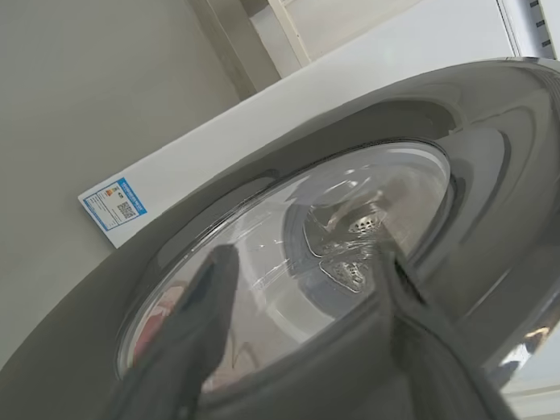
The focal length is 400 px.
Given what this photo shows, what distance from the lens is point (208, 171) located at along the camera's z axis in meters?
0.57

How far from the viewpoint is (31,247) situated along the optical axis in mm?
600

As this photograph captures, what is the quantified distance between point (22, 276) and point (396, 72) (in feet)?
1.85

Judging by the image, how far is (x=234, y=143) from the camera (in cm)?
53.8

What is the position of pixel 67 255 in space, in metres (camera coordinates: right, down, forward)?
(-0.326, 0.069, 0.640)

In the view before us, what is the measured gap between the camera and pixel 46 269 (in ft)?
1.99

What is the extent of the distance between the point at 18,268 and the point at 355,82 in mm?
517

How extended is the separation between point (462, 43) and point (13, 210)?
637 mm

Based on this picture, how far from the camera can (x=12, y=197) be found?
0.60 m

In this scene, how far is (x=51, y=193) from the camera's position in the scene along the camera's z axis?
25.75 inches

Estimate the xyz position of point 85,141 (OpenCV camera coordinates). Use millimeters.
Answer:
(-343, -122, 723)

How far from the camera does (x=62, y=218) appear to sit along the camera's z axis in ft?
2.15

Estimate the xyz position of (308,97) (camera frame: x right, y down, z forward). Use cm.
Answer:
(3.4, -13.7, 47.8)

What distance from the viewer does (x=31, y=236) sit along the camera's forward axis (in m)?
0.60

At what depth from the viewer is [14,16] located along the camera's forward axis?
0.68 meters
